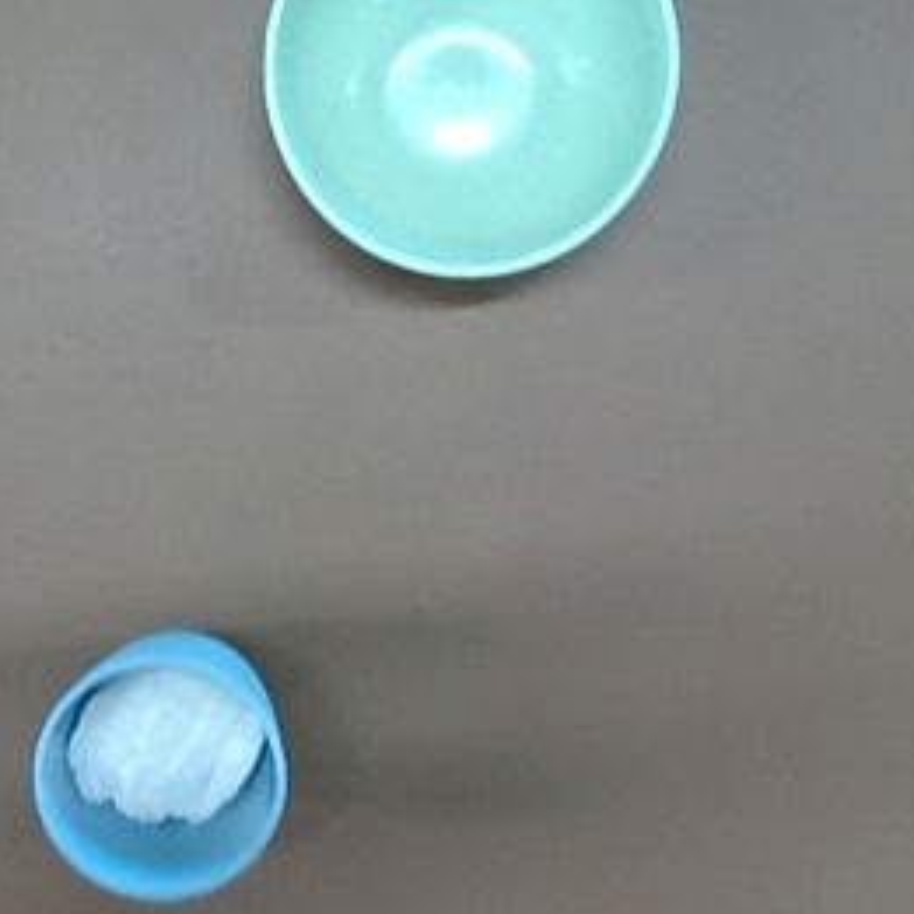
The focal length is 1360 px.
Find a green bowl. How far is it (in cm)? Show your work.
Pixel: (471, 29)
Edge pixels: (264, 64), (677, 64)
Size in pixels = 677 - 264 = 413 px
Real size ~ 13.6 cm
Distance from the camera = focal length * real size / size in pixels = 1360 * 13.6 / 413 = 44.8 cm
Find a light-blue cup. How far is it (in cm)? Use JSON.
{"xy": [145, 863], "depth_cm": 45.7}
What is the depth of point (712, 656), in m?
0.522
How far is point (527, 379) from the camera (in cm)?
50.8
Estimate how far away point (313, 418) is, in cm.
51.0
